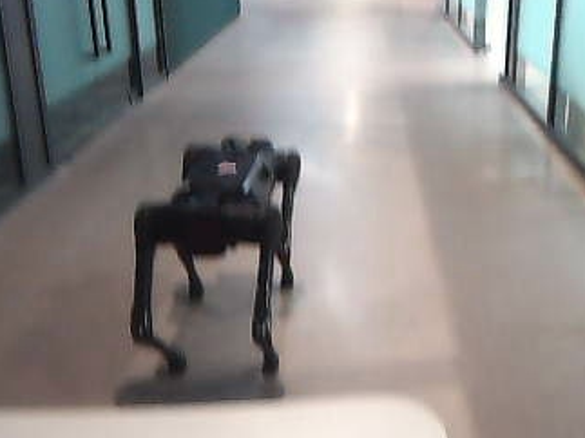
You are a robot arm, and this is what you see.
what is distance of the spot at x=86, y=285 to the camera
A rough figure will do. Tell me briefly. That's 259 centimetres.
Relative to the camera, is the spot at x=451, y=190 nearer than the spot at x=343, y=310? no
camera to the spot at x=326, y=205 distance pls
A rough figure will do. Tell me briefly. The depth is 322 centimetres.
what is distance of the spot at x=390, y=420 to the camera
A rough figure will do. Tell me briefly. 61 centimetres from the camera.
Is the spot at x=482, y=160 in excess of 760 centimetres from the lens? no
How far from the camera would you say the spot at x=76, y=216 is? A rough figure will do. Tell me briefly. Around 315 centimetres.
